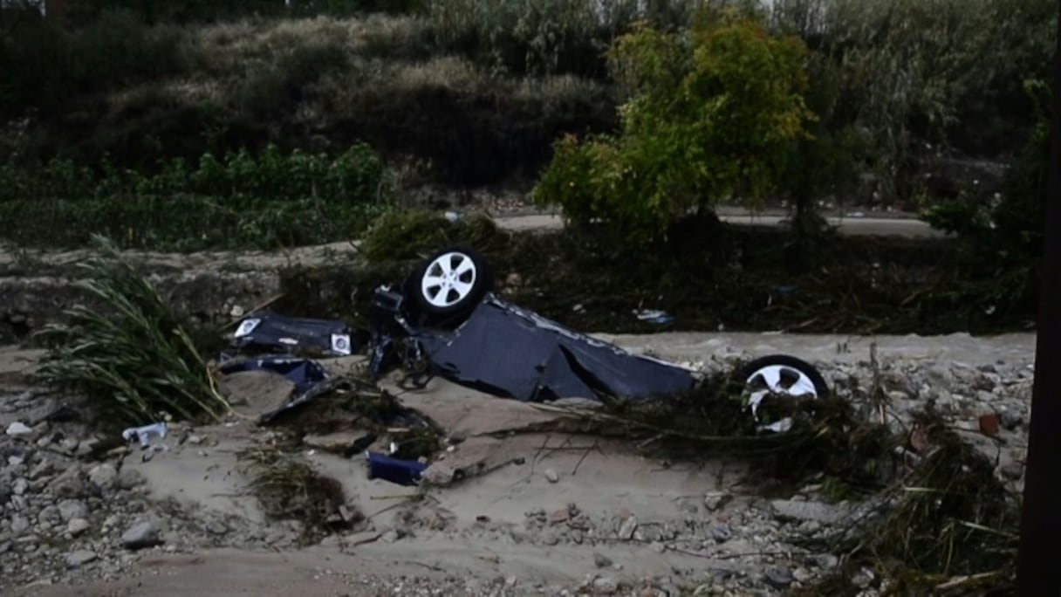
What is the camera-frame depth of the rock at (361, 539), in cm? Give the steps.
Edge pixels: (346, 542), (380, 534)
Actual size parallel to the image plane ≈ 18.6 cm
Size in the image = √((380 − 346)² + (542 − 534)²) = 35 px
Focal length ≈ 1270 px
Distance from the camera = focal length × actual size / size in the image = 1270 × 18.6 / 35 = 674.9 cm
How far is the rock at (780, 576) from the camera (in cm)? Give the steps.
Edge pixels: (763, 577), (793, 577)
Actual size parallel to the image plane ≈ 14.5 cm
Size in the image = 793 − 763 = 30 px
Distance from the camera = focal length × actual size / size in the image = 1270 × 14.5 / 30 = 613.8 cm
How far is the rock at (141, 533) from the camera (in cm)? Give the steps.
Edge pixels: (120, 539), (160, 531)
Actual size parallel to the image plane ≈ 20.9 cm
Size in the image = √((160 − 120)² + (539 − 531)²) = 41 px
Distance from the camera = focal length × actual size / size in the image = 1270 × 20.9 / 41 = 647.4 cm
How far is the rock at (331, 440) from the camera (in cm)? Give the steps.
Edge pixels: (303, 442), (369, 435)
Actual size parallel to the image plane ≈ 41.0 cm
Size in the image = √((369 − 303)² + (442 − 435)²) = 66 px
Distance from the camera = focal length × actual size / size in the image = 1270 × 41.0 / 66 = 788.9 cm
